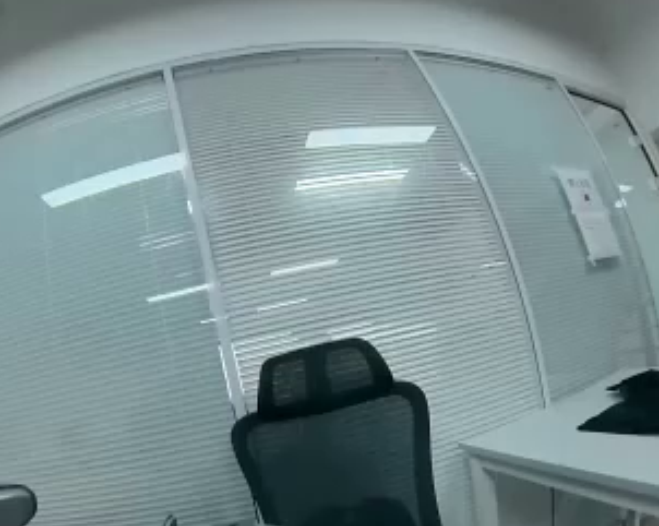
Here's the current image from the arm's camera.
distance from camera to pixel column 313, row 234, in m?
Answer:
Around 1.104 metres
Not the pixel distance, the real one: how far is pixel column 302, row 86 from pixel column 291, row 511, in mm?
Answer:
Around 1498 millimetres
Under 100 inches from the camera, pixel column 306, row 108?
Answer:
Yes
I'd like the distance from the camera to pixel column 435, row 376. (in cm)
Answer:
Around 104.4 centimetres
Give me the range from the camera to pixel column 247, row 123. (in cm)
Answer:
Around 121.6 centimetres
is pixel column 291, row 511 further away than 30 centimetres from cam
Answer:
Yes
